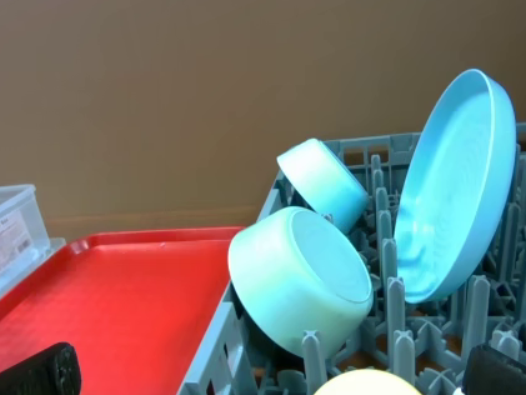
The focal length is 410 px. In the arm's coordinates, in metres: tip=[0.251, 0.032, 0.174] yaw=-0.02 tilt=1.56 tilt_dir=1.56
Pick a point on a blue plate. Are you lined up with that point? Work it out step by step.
Blue plate: at (457, 184)
Spot straight below the gripper: below the image
Offset right in the image ≈ 0.145 m
Offset up in the image ≈ 0.250 m
Image right, in the arm's axes = (cos(yaw), sin(yaw)) = (cos(-0.02), sin(-0.02)) = (1.000, -0.020)
Image up, in the arm's axes = (-sin(yaw), cos(yaw)) = (0.020, 1.000)
Move = offset right * image right + offset up * image up = 0.145 * (1.000, -0.020) + 0.250 * (0.020, 1.000) = (0.150, 0.247) m
Goal = tip + move = (0.251, 0.032) + (0.150, 0.247) = (0.401, 0.279) m
Distance to move = sqrt(0.150^2 + 0.247^2) = 0.289 m
Lined up (within 0.02 m)? 0.289 >= 0.02, so no
